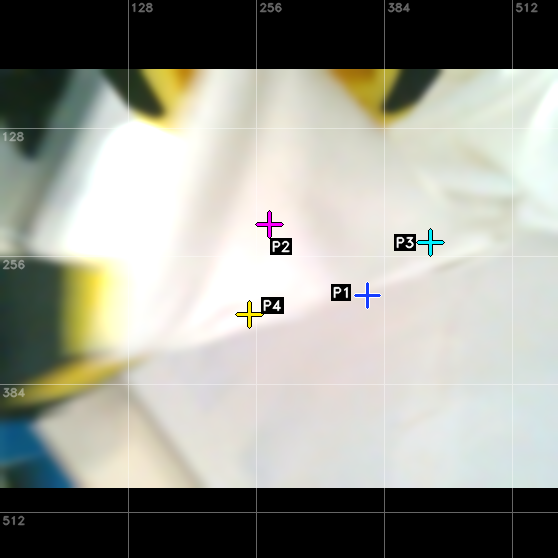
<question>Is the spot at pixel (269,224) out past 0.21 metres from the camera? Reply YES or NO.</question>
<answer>YES</answer>
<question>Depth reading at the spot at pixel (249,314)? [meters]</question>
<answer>Approx. 0.387 metres</answer>
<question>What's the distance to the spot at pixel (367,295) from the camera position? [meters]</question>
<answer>Approx. 0.314 metres</answer>
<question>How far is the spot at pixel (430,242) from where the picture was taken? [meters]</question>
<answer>Approx. 0.271 metres</answer>
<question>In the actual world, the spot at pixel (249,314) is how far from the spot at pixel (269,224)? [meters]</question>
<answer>Approx. 0.114 metres</answer>
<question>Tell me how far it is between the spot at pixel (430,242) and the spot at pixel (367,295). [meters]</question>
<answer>Approx. 0.073 metres</answer>
